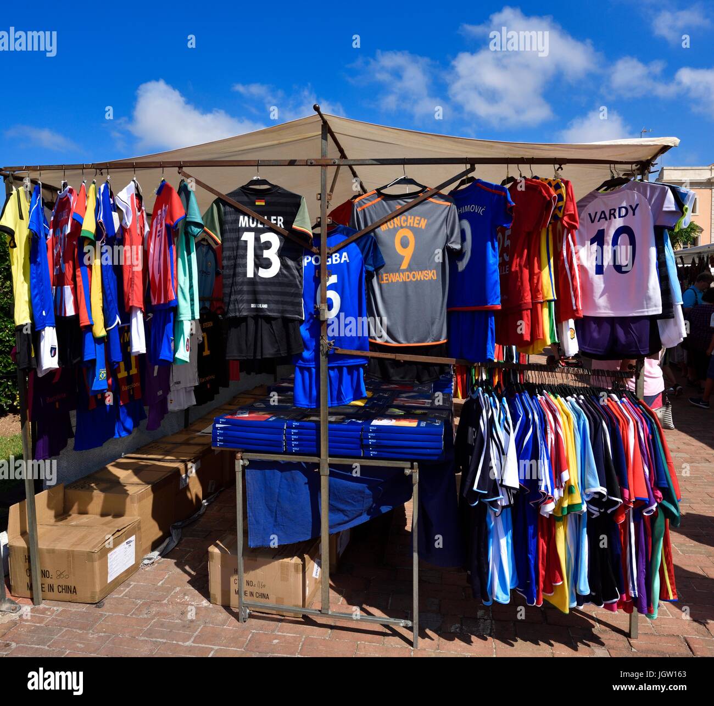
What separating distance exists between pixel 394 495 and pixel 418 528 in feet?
0.99

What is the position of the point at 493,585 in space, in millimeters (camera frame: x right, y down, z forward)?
(852, 1450, 3225)

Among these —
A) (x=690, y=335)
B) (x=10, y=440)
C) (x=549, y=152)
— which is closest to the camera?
(x=549, y=152)

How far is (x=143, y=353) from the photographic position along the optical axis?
3.86m

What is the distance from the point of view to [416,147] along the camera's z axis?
4.29 metres

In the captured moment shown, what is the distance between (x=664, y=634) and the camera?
3.43 meters

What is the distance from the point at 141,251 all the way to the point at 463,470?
8.95 feet

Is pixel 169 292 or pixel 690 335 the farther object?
pixel 690 335

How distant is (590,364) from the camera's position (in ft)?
14.4

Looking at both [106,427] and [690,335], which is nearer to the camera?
[106,427]

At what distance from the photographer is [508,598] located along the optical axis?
3189 mm

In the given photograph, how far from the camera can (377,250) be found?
139 inches

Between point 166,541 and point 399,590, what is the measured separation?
2.14 metres

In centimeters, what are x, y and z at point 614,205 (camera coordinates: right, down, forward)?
(171, -98, 344)

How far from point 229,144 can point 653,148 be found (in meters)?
3.07

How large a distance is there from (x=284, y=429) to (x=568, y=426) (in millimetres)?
1800

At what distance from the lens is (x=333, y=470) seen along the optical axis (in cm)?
346

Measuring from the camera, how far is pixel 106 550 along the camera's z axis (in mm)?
3828

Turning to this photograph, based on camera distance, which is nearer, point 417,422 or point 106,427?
point 417,422

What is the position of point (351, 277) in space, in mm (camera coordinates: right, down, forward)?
(-39, -507, 3459)

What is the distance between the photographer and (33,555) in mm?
3709

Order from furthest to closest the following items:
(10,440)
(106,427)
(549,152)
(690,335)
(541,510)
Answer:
(690,335)
(10,440)
(106,427)
(549,152)
(541,510)

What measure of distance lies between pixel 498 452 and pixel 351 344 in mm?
1162
